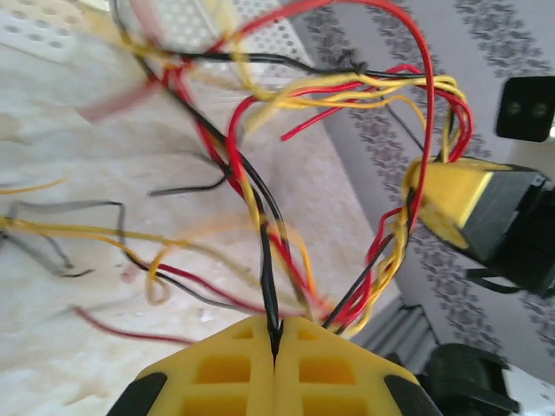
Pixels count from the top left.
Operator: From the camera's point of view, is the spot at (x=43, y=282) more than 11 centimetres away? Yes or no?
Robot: Yes
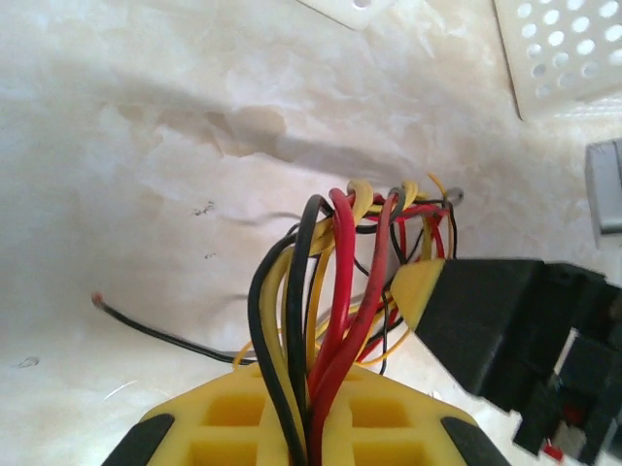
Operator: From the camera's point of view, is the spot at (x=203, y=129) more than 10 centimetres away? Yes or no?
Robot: Yes
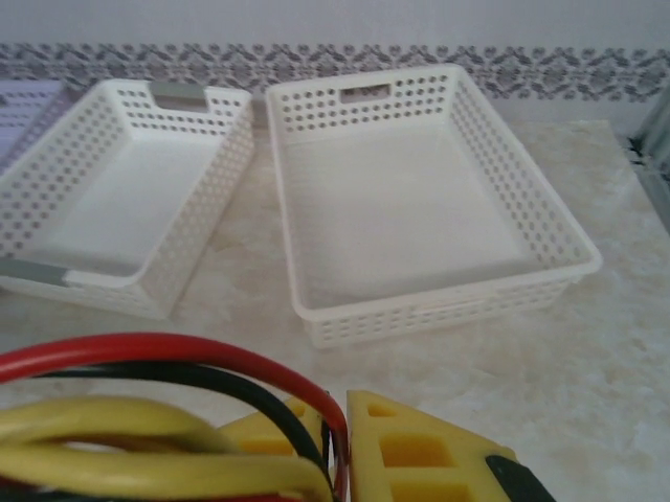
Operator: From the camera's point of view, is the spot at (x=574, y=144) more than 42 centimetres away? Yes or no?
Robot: Yes
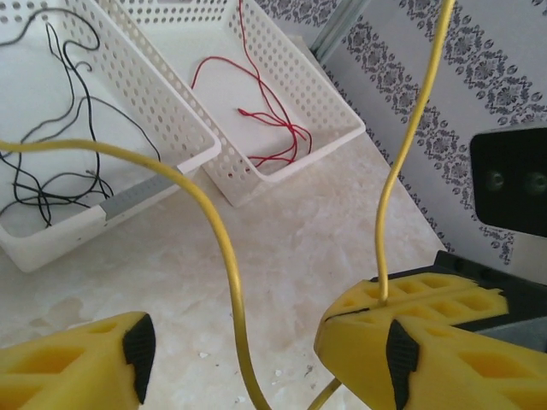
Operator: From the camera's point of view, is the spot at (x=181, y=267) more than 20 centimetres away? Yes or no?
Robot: Yes
